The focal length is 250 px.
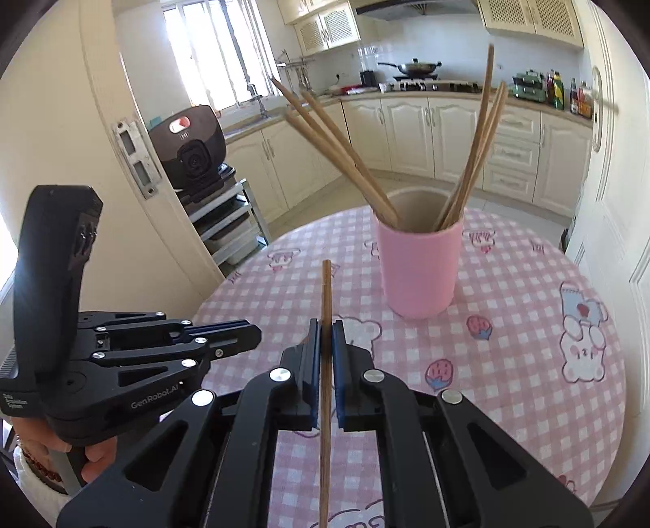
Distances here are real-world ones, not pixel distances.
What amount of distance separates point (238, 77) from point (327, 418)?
8.259 ft

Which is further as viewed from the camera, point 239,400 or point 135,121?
point 135,121

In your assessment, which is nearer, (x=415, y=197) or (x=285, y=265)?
(x=415, y=197)

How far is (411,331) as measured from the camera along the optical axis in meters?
0.235

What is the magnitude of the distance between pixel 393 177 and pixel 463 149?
2.336 feet

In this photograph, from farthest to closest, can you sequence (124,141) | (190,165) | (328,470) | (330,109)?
1. (330,109)
2. (190,165)
3. (124,141)
4. (328,470)

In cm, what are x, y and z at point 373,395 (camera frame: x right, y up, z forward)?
(1.6, -4.3, 7.3)

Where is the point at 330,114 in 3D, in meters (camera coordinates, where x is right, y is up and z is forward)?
(0.051, 1.246, 1.819)

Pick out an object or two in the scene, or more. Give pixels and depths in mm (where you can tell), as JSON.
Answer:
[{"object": "dark wooden chopstick", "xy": [325, 293]}, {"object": "black appliance", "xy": [190, 150], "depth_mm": 681}]

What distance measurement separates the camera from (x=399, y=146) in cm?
179.5

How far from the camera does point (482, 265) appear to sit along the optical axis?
0.268 metres

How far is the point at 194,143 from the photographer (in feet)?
2.226

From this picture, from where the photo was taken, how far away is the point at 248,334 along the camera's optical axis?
0.158m

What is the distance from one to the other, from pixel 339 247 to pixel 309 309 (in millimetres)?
113

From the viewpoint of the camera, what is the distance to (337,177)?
84.15 inches

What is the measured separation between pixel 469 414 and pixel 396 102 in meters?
2.002

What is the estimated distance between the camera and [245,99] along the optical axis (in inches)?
73.15

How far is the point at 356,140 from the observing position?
80.42 inches
